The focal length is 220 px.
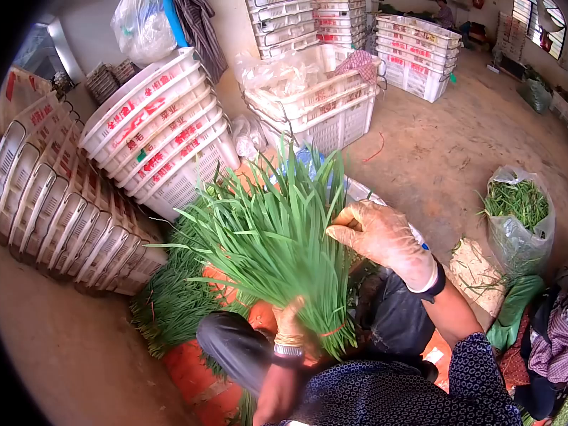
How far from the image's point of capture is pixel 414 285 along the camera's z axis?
259 millimetres

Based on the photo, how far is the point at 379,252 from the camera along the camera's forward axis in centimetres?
27.6

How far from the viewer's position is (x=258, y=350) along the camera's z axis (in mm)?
484

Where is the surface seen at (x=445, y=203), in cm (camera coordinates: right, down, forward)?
(87.4, -5.4, 95.0)

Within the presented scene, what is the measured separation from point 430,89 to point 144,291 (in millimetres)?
2328

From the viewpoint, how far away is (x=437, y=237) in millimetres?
878

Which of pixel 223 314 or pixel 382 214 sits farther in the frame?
pixel 223 314

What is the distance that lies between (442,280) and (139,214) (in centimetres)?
120.2

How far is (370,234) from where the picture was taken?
0.934 feet

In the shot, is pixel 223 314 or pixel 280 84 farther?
pixel 280 84

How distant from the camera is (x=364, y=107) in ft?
3.461

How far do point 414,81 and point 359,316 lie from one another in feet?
5.738

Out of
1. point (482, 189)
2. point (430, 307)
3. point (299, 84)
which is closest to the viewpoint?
point (430, 307)

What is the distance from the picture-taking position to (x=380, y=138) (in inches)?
47.99

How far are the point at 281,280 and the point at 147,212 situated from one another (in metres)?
0.957

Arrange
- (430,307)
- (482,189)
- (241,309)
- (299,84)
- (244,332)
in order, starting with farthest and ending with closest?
(482,189) > (241,309) > (299,84) > (244,332) > (430,307)

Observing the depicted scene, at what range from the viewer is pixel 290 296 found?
40.1 centimetres

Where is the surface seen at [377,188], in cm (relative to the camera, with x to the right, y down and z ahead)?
(48.9, -13.1, 106.7)

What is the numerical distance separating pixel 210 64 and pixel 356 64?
0.764 metres

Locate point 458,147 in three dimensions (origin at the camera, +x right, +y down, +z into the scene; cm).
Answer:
(115.5, -44.9, 107.7)

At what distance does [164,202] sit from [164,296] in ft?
1.570

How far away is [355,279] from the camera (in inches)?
32.53

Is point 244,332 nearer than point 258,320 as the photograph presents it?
Yes
